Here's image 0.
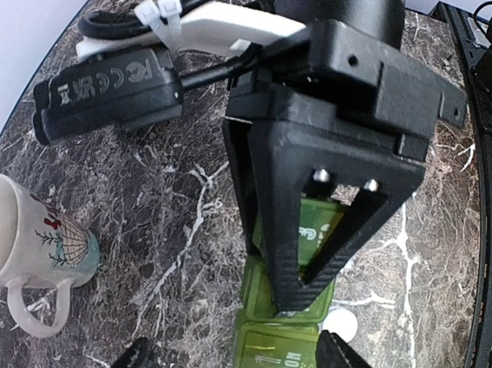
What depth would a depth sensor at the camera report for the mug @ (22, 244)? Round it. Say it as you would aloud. Seventeen centimetres.
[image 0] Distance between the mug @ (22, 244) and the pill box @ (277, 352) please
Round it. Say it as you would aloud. Eighteen centimetres.
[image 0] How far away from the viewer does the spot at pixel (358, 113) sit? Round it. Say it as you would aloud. Eight centimetres.
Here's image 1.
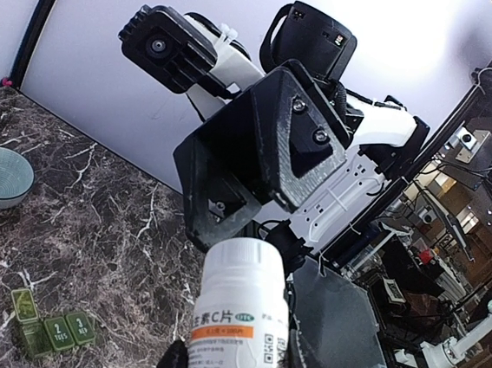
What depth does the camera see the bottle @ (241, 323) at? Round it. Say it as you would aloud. Eight centimetres.
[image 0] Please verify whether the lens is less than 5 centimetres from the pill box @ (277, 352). No.
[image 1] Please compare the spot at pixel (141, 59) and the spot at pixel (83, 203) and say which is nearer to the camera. The spot at pixel (141, 59).
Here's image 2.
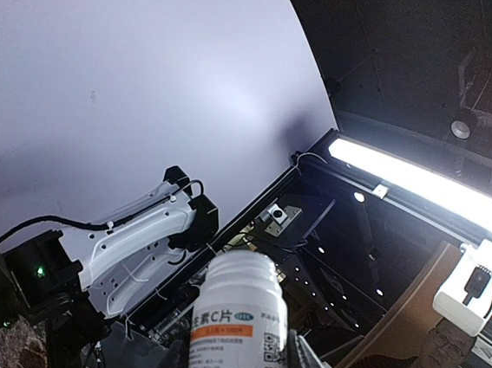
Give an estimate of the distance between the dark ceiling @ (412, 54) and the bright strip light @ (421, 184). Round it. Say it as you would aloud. Two hundred twenty-two centimetres.
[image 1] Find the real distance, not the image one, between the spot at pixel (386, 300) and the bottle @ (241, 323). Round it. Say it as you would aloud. Two hundred ninety-eight centimetres.
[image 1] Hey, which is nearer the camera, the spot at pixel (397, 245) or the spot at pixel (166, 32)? The spot at pixel (166, 32).
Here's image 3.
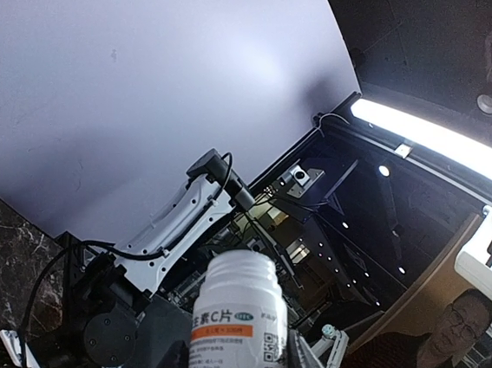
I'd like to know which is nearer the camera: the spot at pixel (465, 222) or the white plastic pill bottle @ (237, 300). The white plastic pill bottle @ (237, 300).
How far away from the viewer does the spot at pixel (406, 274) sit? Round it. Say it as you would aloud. Four hundred forty-three centimetres.
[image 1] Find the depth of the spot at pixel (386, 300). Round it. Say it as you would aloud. Two hundred fifty centimetres.
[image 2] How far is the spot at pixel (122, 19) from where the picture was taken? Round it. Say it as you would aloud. Fifty-two centimetres.
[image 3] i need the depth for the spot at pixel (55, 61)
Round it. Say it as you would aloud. Forty-nine centimetres.
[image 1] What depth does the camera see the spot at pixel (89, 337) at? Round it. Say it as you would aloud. Twenty-eight centimetres.
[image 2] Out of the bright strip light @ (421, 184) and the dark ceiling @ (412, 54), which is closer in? The bright strip light.
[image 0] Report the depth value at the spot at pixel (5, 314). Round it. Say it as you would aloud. Twenty-seven centimetres.
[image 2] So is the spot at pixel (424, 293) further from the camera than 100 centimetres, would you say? Yes.
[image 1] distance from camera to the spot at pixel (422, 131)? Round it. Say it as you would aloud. Forty-two centimetres.
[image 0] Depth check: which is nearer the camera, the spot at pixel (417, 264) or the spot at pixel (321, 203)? The spot at pixel (321, 203).
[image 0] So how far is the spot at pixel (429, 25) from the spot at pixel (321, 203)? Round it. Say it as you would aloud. Fifty centimetres.
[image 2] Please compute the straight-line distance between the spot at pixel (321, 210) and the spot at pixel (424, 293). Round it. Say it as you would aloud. Two hundred sixteen centimetres.
